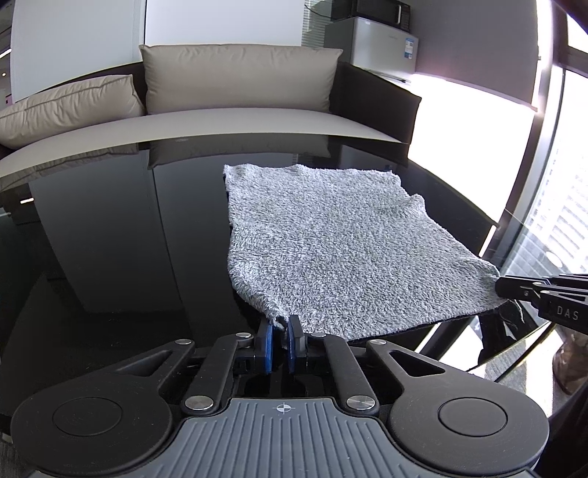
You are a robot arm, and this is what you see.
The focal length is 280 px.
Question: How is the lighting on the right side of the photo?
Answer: The right side is very bright and overexposed, with strong light coming from the window area.

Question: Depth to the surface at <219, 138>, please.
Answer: It's 55.0 cm away.

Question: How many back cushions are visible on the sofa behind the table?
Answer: Two

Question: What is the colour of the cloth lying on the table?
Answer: Light grey

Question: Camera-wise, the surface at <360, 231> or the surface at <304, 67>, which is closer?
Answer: The surface at <360, 231>, by the look of it.

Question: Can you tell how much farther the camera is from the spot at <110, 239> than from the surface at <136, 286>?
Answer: Roughly 4.5 cm.

